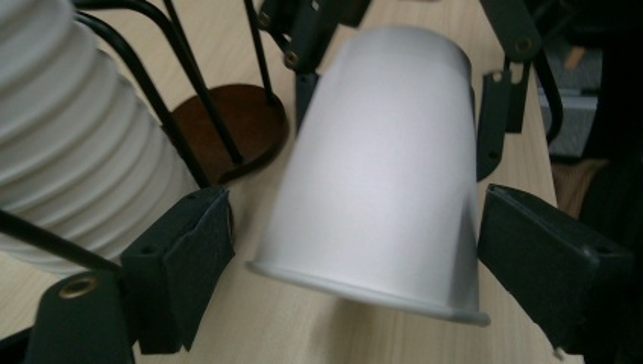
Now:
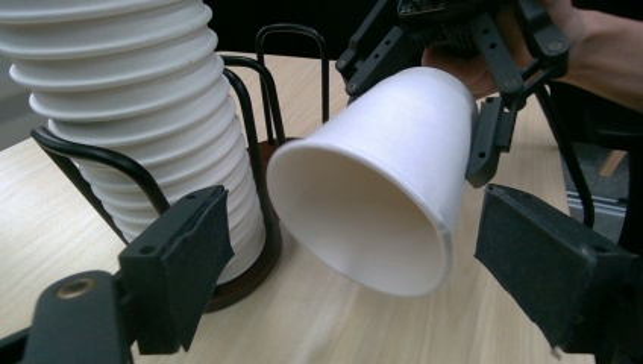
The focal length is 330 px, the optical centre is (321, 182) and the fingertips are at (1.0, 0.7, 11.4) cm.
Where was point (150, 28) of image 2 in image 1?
out of view
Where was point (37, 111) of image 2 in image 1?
out of view
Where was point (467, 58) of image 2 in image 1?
out of view
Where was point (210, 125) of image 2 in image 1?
[87, 101]
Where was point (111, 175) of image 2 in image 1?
out of view
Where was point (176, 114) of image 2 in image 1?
[26, 96]
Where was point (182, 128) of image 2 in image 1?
[45, 113]
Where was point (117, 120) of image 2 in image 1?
out of view
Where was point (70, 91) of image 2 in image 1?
out of view
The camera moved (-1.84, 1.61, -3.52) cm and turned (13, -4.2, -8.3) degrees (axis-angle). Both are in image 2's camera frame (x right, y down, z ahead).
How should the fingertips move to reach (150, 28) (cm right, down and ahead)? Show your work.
In image 1: out of view, so can't triangulate
Depth by eye ≈ 12.5 cm
Right of the camera = (x − centre x) × depth ÷ focal length = (150 − 321) × 12.5 ÷ 330 = -6.5 cm
Down from the camera = (y − centre y) × depth ÷ focal length = (28 − 182) × 12.5 ÷ 330 = -5.8 cm
Offset = (right, down, depth) − fingertips = (-6.5, -5.8, 12.5) − (1.0, 0.7, 11.4) = (-7.5, -6.5, 1.1) cm
Is that point where the fingertips would close? no
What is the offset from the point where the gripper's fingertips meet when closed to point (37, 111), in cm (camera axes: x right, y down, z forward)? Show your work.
In image 1: out of view, so can't triangulate
Depth by eye ≈ 13.8 cm
Right of the camera = (x − centre x) × depth ÷ focal length = (37 − 321) × 13.8 ÷ 330 = -11.9 cm
Down from the camera = (y − centre y) × depth ÷ focal length = (111 − 182) × 13.8 ÷ 330 = -3.0 cm
Offset = (right, down, depth) − fingertips = (-11.9, -3.0, 13.8) − (1.0, 0.7, 11.4) = (-12.9, -3.7, 2.4) cm
Is that point where the fingertips would close? no
